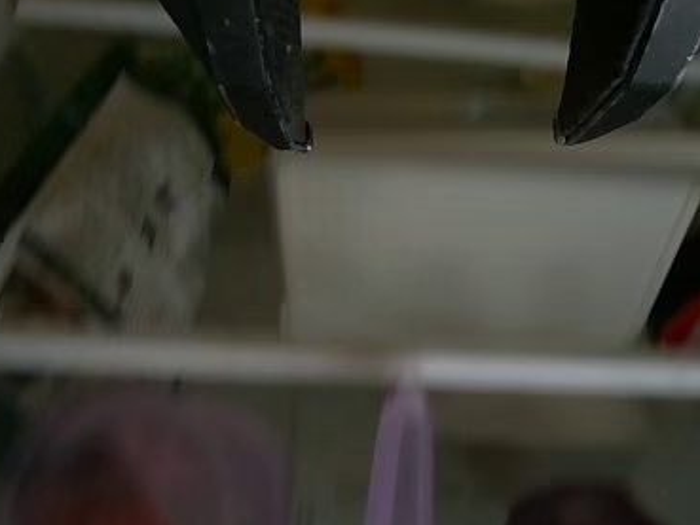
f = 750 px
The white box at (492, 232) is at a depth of 248 mm.
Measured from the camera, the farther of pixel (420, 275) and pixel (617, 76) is pixel (420, 275).
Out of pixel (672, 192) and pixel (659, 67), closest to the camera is pixel (659, 67).
